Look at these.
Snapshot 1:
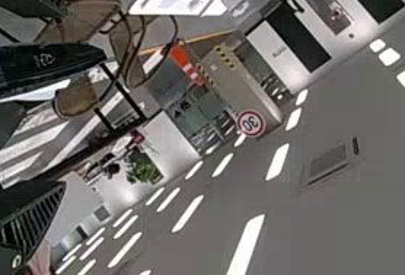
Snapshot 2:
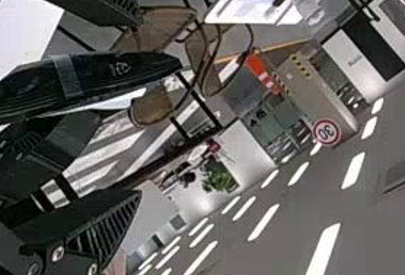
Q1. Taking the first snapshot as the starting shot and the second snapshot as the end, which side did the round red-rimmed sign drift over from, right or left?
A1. Left.

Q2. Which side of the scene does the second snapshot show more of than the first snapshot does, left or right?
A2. Left.

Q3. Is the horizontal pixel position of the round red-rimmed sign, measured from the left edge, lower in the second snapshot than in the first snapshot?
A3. No.

